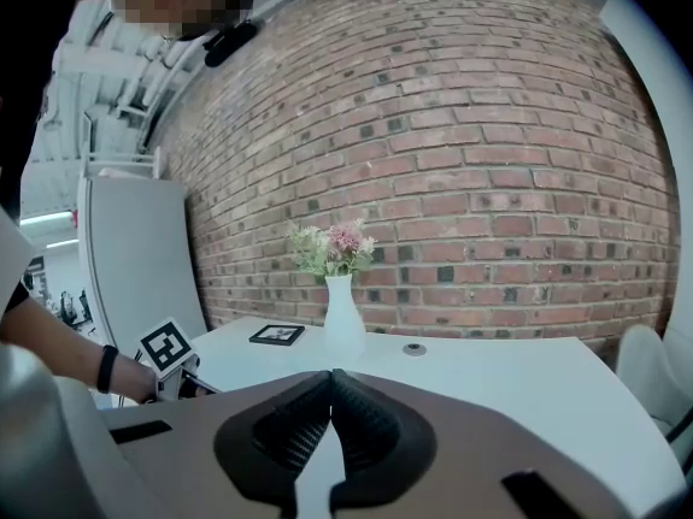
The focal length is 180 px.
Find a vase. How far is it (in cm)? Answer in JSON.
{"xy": [345, 330], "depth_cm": 38.9}
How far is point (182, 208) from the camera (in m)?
0.84
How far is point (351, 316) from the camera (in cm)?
39.3
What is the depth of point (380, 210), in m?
0.47
